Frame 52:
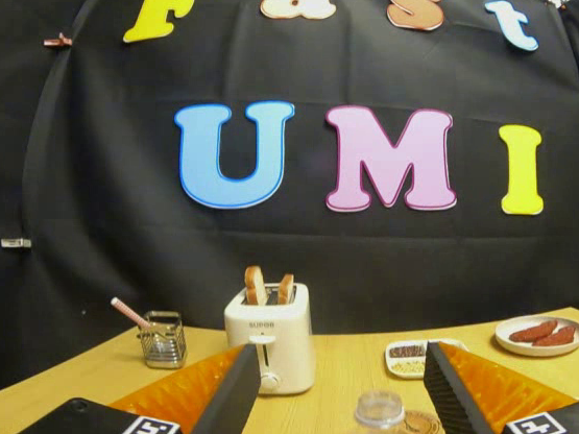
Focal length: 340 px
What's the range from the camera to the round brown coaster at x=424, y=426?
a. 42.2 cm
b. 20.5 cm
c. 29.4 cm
c

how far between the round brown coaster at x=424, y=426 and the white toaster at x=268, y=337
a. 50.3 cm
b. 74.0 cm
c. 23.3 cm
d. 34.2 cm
c

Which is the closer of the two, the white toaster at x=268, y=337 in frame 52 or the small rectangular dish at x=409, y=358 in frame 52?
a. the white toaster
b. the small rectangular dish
a

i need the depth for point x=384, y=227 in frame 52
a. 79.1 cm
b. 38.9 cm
a

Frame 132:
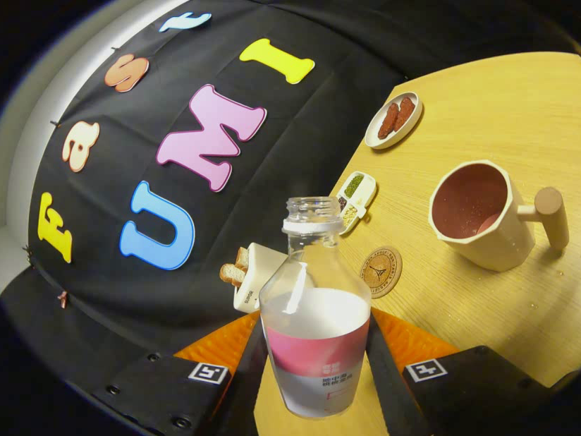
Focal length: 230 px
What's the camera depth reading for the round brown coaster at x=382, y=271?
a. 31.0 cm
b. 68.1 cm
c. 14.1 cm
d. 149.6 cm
a

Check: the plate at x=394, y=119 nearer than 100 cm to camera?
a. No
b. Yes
b

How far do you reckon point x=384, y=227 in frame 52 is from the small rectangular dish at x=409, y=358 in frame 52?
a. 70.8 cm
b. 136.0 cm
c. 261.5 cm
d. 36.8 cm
d

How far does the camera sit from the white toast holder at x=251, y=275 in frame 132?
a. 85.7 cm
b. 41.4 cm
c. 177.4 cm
b

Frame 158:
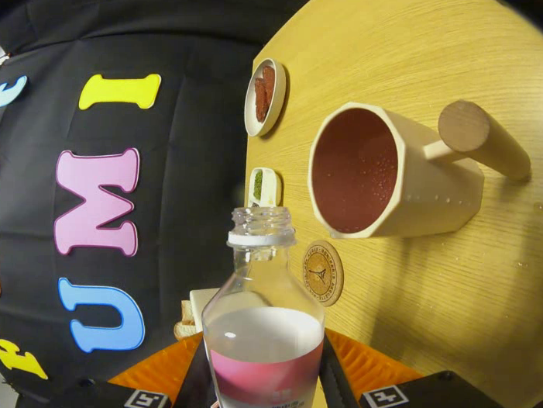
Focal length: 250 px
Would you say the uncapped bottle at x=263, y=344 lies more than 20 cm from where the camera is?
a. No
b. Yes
a

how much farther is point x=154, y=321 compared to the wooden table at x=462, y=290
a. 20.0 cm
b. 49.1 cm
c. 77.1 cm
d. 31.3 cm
b

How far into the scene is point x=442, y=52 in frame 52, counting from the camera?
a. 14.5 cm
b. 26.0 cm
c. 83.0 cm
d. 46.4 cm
c

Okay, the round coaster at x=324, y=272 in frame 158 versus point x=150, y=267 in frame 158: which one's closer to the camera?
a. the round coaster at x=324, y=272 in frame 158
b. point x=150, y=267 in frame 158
a

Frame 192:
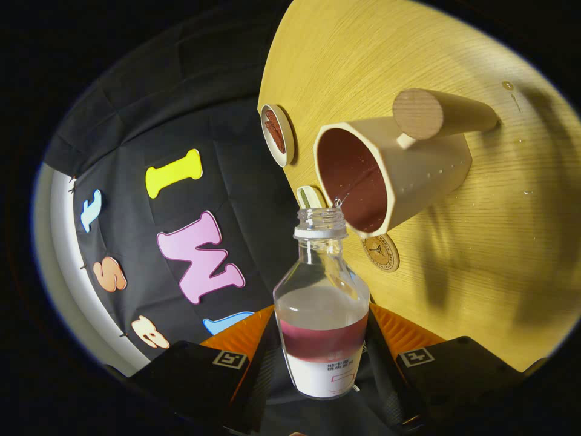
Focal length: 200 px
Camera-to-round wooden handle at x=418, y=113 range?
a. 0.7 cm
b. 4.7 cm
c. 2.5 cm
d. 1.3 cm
b

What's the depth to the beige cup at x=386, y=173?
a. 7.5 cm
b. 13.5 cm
a

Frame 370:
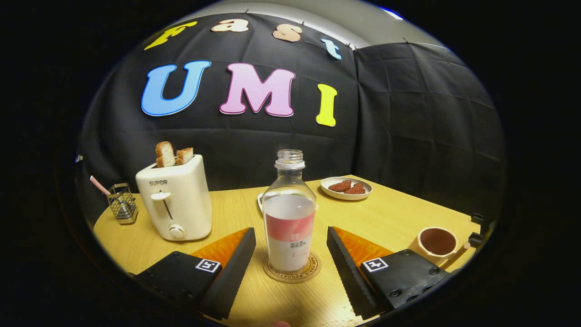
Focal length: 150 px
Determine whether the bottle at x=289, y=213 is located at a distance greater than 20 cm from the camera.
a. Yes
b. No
b

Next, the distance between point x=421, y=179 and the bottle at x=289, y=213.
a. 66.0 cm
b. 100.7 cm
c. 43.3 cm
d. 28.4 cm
b

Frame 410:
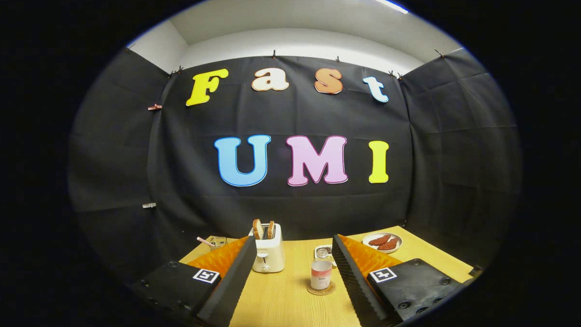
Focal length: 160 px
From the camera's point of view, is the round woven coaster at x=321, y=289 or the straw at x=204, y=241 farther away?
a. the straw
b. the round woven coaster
a

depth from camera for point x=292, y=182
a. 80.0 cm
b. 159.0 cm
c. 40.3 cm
a

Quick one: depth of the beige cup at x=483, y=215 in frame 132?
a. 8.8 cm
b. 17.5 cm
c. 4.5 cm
b

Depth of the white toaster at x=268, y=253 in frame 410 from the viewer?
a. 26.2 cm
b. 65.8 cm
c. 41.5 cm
c

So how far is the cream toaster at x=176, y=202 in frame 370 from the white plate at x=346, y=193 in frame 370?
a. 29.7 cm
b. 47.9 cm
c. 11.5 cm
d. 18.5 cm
b

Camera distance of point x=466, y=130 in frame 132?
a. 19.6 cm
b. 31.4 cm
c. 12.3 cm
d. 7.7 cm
b

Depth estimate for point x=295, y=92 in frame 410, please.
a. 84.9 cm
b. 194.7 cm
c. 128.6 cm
a

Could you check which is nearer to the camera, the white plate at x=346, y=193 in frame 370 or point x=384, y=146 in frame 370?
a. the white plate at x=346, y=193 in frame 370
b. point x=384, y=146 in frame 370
a

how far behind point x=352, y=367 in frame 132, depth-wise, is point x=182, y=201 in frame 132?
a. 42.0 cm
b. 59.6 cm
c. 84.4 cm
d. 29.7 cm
b

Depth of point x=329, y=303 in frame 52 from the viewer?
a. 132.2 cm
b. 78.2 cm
b

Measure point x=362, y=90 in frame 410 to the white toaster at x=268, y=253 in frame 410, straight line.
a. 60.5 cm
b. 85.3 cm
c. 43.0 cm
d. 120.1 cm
d

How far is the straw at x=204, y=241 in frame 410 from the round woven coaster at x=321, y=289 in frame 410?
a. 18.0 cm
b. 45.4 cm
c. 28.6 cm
b

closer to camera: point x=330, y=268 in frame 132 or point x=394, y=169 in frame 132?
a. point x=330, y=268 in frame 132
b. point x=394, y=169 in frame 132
a

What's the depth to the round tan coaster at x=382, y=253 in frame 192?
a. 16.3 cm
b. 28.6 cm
b

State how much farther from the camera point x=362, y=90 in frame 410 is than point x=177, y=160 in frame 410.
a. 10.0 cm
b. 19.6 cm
b

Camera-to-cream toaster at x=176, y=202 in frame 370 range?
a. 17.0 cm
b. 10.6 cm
a

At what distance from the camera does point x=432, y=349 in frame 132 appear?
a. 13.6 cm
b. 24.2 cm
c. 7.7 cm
c

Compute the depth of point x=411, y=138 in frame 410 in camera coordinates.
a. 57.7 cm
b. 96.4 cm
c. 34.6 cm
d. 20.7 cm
b

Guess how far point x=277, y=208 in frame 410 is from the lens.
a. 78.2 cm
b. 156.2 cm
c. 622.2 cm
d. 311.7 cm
a

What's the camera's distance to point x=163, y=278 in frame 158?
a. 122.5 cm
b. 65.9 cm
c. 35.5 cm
b

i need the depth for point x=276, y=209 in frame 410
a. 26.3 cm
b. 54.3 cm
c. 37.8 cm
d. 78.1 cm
d

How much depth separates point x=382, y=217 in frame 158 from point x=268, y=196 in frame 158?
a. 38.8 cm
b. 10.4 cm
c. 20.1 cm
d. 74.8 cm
a

